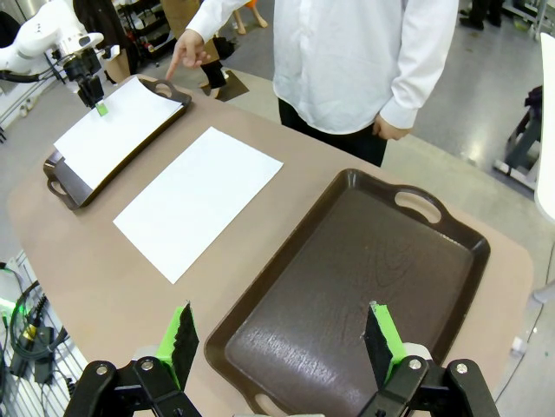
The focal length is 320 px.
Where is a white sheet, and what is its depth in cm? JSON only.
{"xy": [186, 208], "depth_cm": 60.8}
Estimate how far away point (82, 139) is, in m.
0.699
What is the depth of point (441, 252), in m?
0.423
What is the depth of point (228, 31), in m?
2.629
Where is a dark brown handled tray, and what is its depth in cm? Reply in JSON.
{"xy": [288, 345], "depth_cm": 42.6}
